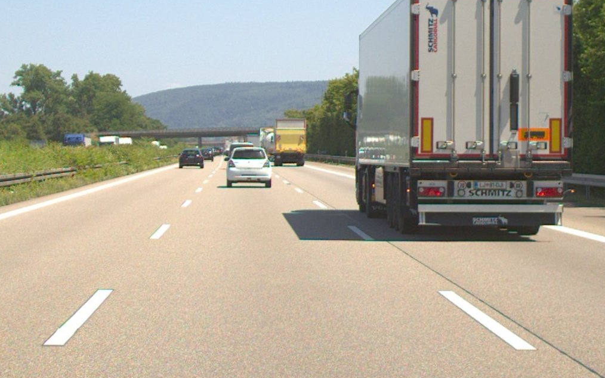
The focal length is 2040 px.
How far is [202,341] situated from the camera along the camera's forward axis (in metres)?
15.9

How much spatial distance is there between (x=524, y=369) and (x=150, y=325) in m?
4.17

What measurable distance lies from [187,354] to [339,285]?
24.4 feet

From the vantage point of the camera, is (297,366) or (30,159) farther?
(30,159)

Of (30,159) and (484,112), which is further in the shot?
(30,159)

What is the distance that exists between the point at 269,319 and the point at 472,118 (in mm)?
13972

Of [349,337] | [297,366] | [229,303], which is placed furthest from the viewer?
[229,303]

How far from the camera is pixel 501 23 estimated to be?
31.4 metres

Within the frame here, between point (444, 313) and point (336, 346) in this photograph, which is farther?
point (444, 313)

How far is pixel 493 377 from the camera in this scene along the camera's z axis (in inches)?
530

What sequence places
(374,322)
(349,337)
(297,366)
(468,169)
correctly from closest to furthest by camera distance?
(297,366) → (349,337) → (374,322) → (468,169)

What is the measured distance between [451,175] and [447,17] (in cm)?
261

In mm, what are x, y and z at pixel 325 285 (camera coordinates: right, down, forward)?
(249, 1034, 22093)

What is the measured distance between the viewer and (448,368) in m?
14.0

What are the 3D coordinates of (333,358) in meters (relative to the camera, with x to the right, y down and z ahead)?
(0.22, 1.20, 14.58)

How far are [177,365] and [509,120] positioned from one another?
17.9 meters

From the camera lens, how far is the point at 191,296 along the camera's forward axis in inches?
806

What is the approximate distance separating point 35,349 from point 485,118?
17.2m

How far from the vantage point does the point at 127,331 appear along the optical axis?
16.6 m

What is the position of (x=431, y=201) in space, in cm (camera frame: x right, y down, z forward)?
(214, 21, 3391)

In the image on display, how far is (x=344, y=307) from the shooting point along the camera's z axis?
19.2 m

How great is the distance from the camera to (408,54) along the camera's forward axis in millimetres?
37155

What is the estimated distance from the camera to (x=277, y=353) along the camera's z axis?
1495 cm
